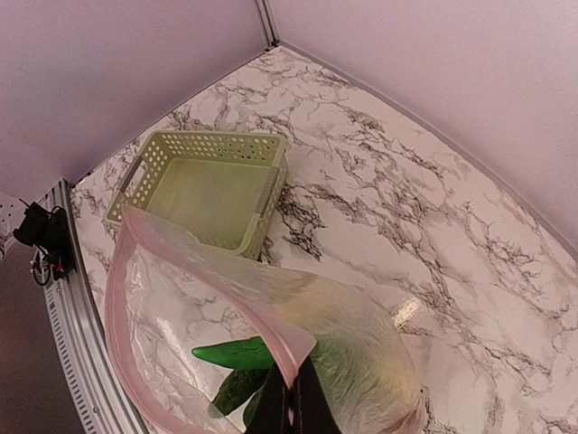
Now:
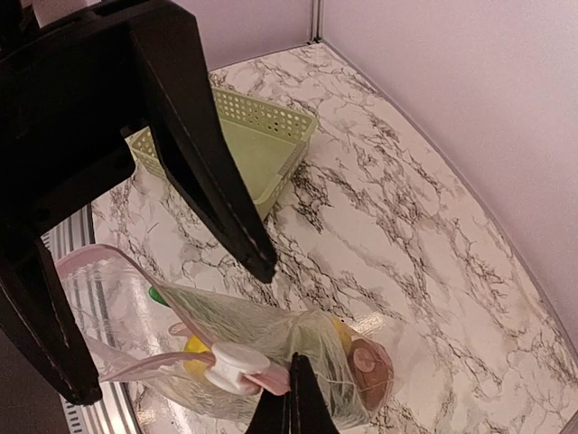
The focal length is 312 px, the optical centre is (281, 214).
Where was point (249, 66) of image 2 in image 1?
[211, 93]
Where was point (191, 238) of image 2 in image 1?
[189, 297]
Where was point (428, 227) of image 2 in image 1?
[437, 221]
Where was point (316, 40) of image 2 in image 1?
[274, 44]
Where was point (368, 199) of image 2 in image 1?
[364, 207]
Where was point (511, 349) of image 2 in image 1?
[556, 332]
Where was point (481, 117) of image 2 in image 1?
[466, 81]
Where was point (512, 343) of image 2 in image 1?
[555, 325]
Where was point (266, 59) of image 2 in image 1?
[227, 80]
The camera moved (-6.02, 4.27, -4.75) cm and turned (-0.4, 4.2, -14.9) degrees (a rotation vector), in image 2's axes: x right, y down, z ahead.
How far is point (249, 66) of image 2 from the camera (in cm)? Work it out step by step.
Match in image 1: (211, 93)
Lens distortion: too large to triangulate
Depth ≈ 76.8 cm
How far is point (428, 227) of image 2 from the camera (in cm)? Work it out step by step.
Match in image 1: (437, 221)
Lens distortion: too large to triangulate
Depth ≈ 51.2 cm
